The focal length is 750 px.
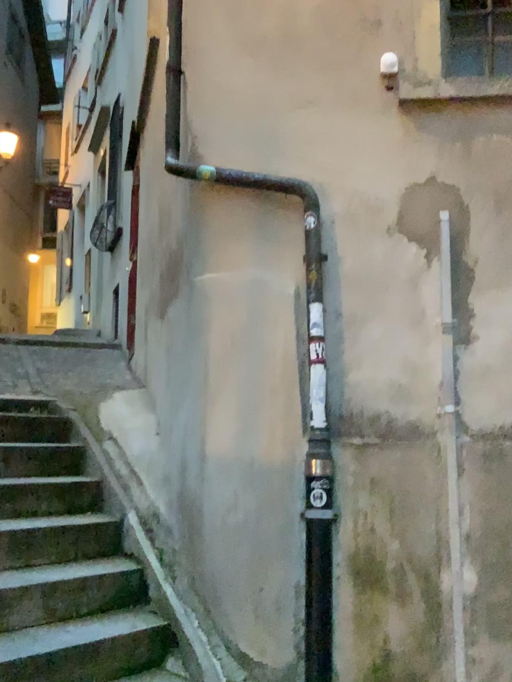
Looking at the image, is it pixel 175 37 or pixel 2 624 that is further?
pixel 175 37

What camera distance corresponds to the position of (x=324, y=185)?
347cm

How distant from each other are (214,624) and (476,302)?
1.81 metres

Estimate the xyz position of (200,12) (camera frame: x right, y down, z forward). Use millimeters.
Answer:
(-272, -1610, 3709)

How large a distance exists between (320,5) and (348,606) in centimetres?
272

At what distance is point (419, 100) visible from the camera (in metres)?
3.45

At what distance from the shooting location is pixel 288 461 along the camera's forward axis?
10.4 ft

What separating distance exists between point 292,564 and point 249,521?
26cm

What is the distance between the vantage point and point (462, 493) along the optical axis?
3054mm

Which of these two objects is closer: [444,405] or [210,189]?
[444,405]

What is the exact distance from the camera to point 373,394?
10.6 feet

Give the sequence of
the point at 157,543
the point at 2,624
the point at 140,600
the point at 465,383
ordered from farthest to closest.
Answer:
the point at 157,543 > the point at 140,600 > the point at 465,383 > the point at 2,624

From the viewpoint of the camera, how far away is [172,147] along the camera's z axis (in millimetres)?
3737

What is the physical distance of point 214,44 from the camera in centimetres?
366

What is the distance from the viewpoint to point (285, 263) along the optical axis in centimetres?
342

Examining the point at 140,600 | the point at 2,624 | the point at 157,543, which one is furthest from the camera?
the point at 157,543

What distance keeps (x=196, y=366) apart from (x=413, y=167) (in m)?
1.34

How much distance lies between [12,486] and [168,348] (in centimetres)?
114

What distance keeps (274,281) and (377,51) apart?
3.94 ft

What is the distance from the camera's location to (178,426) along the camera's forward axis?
3.55m

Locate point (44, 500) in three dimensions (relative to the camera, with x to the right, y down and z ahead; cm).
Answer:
(-110, 84, 397)

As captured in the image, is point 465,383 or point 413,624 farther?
point 465,383

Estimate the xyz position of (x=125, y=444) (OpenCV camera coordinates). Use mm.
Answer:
(-750, 596, 4371)
